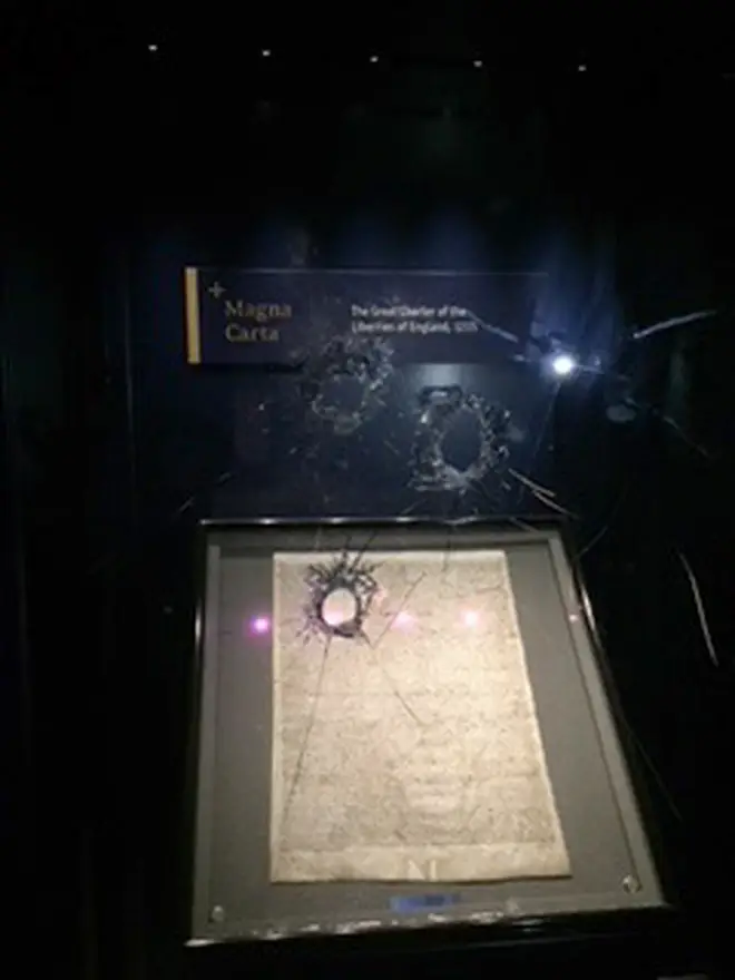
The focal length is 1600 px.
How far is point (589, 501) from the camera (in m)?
2.27
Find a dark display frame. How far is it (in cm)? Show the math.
Location: (479, 897)
Opposite edges: (198, 693), (639, 816)
Span in pixels = √((639 − 198)² + (816 − 693)²) = 458 px
Actual span ≈ 56.2 cm
Distance from the camera = focal length × actual span / span in pixels = 1600 × 56.2 / 458 = 196.3 cm
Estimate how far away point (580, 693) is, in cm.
206.6
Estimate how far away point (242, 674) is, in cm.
204.2
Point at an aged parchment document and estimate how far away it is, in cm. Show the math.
Location: (409, 733)
Opposite edges: (395, 552), (422, 880)
Span in pixels = √((422 − 395)² + (880 − 552)²) = 329 px
Actual span ≈ 41.0 cm
Distance from the camera = focal length × actual span / span in pixels = 1600 × 41.0 / 329 = 199.4 cm
